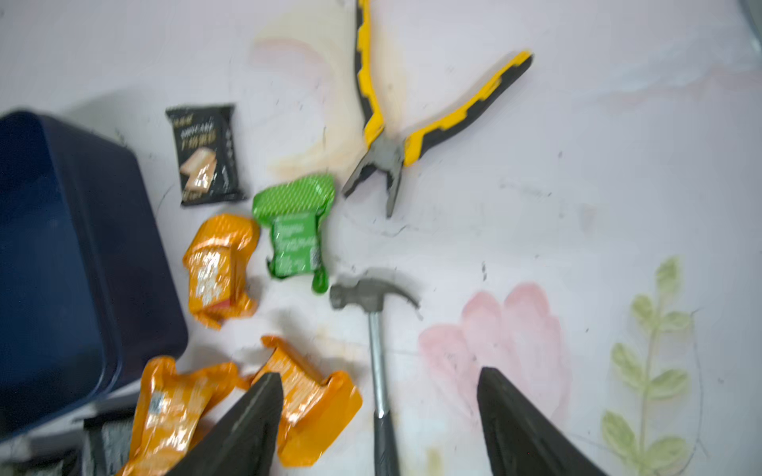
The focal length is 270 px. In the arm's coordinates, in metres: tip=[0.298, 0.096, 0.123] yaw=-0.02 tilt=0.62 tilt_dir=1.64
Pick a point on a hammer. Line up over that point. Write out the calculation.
Hammer: pixel (366, 294)
Going straight down, the gripper lands at: (387, 329)
Gap right in the picture ≈ -0.014 m
Gap up in the picture ≈ 0.025 m
Picture right, in the arm's axes = (cos(yaw), sin(yaw)) = (cos(-0.02), sin(-0.02)) = (1.000, -0.020)
Picture up, in the arm's axes = (-sin(yaw), cos(yaw)) = (0.020, 1.000)
Move = gap right × picture right + gap up × picture up = -0.014 × (1.000, -0.020) + 0.025 × (0.020, 1.000) = (-0.013, 0.025) m
Goal = tip + move = (0.298, 0.096) + (-0.013, 0.025) = (0.285, 0.121) m
Distance to move = √((-0.013)² + 0.025²) = 0.028 m
Lined up to begin with (within 0.02 m)? 0.028 ≥ 0.02, so no
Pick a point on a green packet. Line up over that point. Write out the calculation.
Green packet: pixel (289, 207)
Going straight down, the gripper lands at: (387, 329)
Gap right in the picture ≈ -0.077 m
Gap up in the picture ≈ 0.087 m
Picture right, in the arm's axes = (cos(yaw), sin(yaw)) = (cos(-0.02), sin(-0.02)) = (1.000, -0.020)
Picture up, in the arm's axes = (-sin(yaw), cos(yaw)) = (0.020, 1.000)
Move = gap right × picture right + gap up × picture up = -0.077 × (1.000, -0.020) + 0.087 × (0.020, 1.000) = (-0.075, 0.089) m
Goal = tip + move = (0.298, 0.096) + (-0.075, 0.089) = (0.223, 0.185) m
Distance to move = √((-0.075)² + 0.089²) = 0.116 m
Lined up to begin with (within 0.02 m)? 0.116 ≥ 0.02, so no
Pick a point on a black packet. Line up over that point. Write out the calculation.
Black packet: pixel (199, 123)
Going straight down, the gripper lands at: (387, 329)
Gap right in the picture ≈ -0.151 m
Gap up in the picture ≈ 0.151 m
Picture right, in the arm's axes = (cos(yaw), sin(yaw)) = (cos(-0.02), sin(-0.02)) = (1.000, -0.020)
Picture up, in the arm's axes = (-sin(yaw), cos(yaw)) = (0.020, 1.000)
Move = gap right × picture right + gap up × picture up = -0.151 × (1.000, -0.020) + 0.151 × (0.020, 1.000) = (-0.148, 0.154) m
Goal = tip + move = (0.298, 0.096) + (-0.148, 0.154) = (0.150, 0.250) m
Distance to move = √((-0.148)² + 0.154²) = 0.214 m
Lined up to begin with (within 0.02 m)? 0.214 ≥ 0.02, so no
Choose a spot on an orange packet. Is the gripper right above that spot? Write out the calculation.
Orange packet: pixel (215, 260)
Going straight down, the gripper lands at: (387, 329)
Gap right in the picture ≈ -0.128 m
Gap up in the picture ≈ 0.047 m
Picture right, in the arm's axes = (cos(yaw), sin(yaw)) = (cos(-0.02), sin(-0.02)) = (1.000, -0.020)
Picture up, in the arm's axes = (-sin(yaw), cos(yaw)) = (0.020, 1.000)
Move = gap right × picture right + gap up × picture up = -0.128 × (1.000, -0.020) + 0.047 × (0.020, 1.000) = (-0.127, 0.050) m
Goal = tip + move = (0.298, 0.096) + (-0.127, 0.050) = (0.171, 0.146) m
Distance to move = √((-0.127)² + 0.050²) = 0.136 m
Lined up (within 0.02 m)? 0.136 ≥ 0.02, so no
